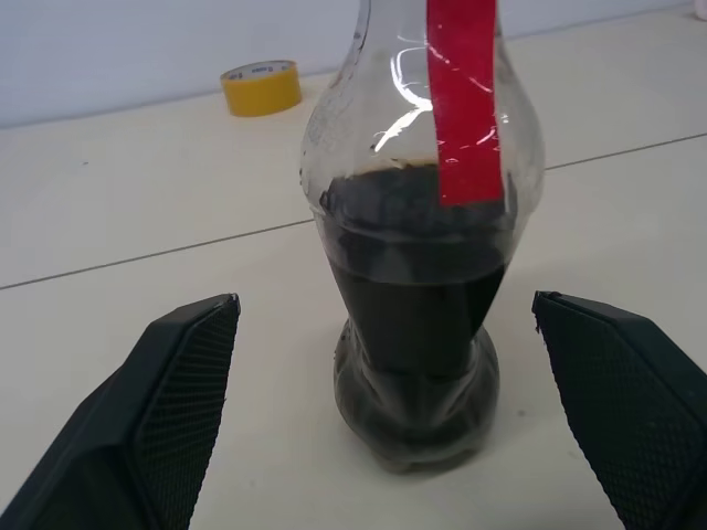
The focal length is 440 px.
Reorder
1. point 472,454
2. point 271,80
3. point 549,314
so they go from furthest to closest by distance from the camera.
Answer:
point 271,80, point 472,454, point 549,314

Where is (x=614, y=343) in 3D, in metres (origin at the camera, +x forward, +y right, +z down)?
(0.074, 0.045, 0.013)

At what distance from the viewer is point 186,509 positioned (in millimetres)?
70

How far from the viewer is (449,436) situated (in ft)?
0.416

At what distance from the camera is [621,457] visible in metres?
0.071

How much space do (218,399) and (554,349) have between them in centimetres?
7.2

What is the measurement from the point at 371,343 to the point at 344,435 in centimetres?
5.3

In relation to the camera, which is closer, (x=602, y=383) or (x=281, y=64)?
(x=602, y=383)

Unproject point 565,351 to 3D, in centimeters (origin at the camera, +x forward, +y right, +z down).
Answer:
(9.0, 4.4, 1.8)

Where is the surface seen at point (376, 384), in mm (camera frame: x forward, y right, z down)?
(122, 6, 33)

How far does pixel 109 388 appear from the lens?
6.3cm

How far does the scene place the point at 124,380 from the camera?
6.4cm

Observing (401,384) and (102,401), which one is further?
(401,384)

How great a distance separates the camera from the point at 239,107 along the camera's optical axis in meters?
0.451

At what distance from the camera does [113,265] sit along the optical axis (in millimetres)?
252

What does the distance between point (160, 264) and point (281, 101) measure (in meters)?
0.270

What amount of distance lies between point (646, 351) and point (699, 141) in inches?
12.08

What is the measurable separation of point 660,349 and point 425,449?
0.248 ft

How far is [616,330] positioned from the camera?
2.92 inches

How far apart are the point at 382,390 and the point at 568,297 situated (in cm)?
5.4

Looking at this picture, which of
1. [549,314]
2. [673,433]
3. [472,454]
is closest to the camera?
[673,433]

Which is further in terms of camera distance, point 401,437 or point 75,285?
point 75,285

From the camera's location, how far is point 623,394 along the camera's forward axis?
70mm
